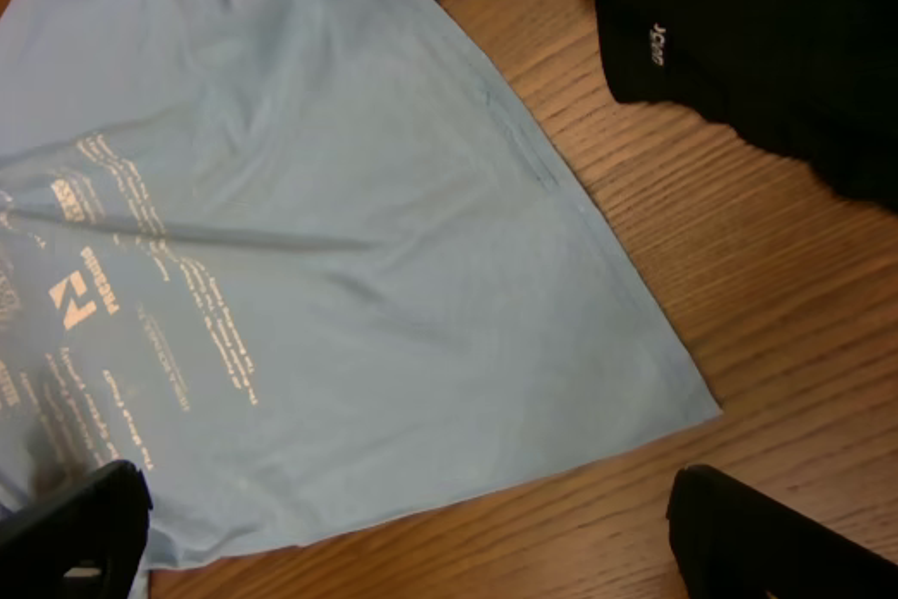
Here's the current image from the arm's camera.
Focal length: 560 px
wrist-cam end effector alignment to the black garment at (x=809, y=61): Right by 16.0 centimeters / up by 6.2 centimeters.
tool tip to the grey-beige garment at (x=246, y=265): 30.6 centimeters.
depth reading for the black garment at (x=809, y=61): 22.1 centimeters.
